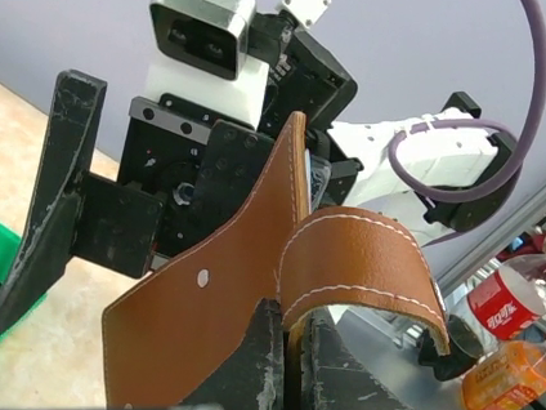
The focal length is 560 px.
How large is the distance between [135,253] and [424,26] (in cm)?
65.5

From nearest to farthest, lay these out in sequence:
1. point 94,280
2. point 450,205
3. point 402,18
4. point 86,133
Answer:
point 86,133 < point 450,205 < point 94,280 < point 402,18

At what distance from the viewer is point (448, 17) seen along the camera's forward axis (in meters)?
0.804

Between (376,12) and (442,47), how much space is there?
11.0 centimetres

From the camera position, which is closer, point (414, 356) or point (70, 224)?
point (70, 224)

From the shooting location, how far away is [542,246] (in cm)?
105.9

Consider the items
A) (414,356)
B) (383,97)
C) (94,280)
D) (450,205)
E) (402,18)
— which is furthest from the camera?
(414,356)

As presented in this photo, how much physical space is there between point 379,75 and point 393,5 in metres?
0.101

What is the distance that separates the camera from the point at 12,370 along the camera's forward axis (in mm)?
576

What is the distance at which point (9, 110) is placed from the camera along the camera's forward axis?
873mm

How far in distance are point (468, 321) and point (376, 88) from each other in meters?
0.445

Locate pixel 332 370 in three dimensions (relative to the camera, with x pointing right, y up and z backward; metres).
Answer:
(0.010, -0.028, -0.093)

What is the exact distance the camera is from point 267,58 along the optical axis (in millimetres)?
274

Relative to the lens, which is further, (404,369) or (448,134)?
(404,369)

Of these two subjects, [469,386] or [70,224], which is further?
[469,386]

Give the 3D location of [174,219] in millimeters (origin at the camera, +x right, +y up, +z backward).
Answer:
(-54, -8, -309)

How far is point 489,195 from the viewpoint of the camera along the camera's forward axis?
561mm

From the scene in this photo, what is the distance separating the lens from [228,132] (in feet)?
0.908

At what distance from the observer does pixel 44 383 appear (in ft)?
1.924

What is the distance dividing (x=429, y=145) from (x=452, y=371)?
637 millimetres

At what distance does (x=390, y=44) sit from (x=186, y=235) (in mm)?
624

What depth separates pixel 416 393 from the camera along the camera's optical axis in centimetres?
93.8

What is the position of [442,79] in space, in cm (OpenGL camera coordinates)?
(25.7, 18.9, -84.4)
